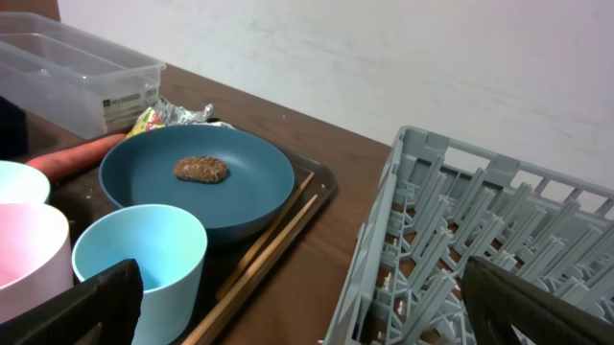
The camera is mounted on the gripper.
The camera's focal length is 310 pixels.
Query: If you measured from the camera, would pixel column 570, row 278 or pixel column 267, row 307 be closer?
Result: pixel column 267, row 307
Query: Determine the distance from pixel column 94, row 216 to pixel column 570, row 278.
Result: 52.0 centimetres
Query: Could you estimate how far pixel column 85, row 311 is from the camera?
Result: 6.2 centimetres
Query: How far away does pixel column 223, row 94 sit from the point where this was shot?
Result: 66.8 centimetres
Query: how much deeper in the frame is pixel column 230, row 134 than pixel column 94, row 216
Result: 11.1 centimetres
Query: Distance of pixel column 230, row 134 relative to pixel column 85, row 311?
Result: 37.6 centimetres
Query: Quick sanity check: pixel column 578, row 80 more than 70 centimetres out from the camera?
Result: no
